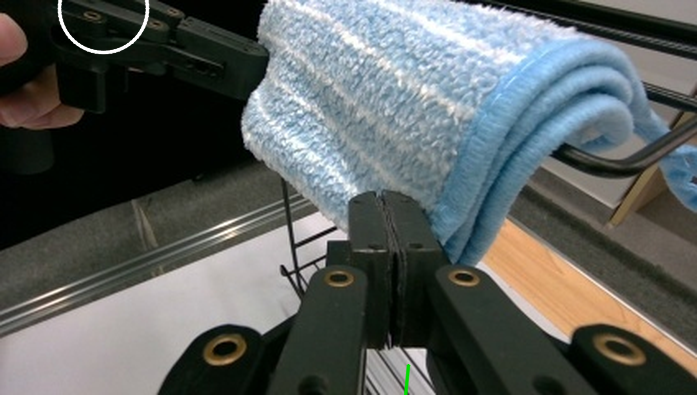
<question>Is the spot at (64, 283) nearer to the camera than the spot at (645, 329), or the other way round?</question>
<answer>the spot at (645, 329)</answer>
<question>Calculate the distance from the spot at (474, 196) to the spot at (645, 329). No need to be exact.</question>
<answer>about 39 centimetres</answer>
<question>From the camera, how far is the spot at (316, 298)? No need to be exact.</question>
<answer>about 6 centimetres</answer>
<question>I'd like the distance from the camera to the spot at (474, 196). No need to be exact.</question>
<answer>about 9 centimetres</answer>
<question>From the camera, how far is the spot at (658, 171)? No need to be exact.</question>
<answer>about 112 centimetres</answer>
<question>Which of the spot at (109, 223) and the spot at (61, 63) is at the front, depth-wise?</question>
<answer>the spot at (61, 63)</answer>
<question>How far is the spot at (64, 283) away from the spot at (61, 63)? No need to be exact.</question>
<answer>about 129 centimetres</answer>
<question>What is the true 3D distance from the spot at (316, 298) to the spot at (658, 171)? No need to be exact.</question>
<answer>about 144 centimetres</answer>
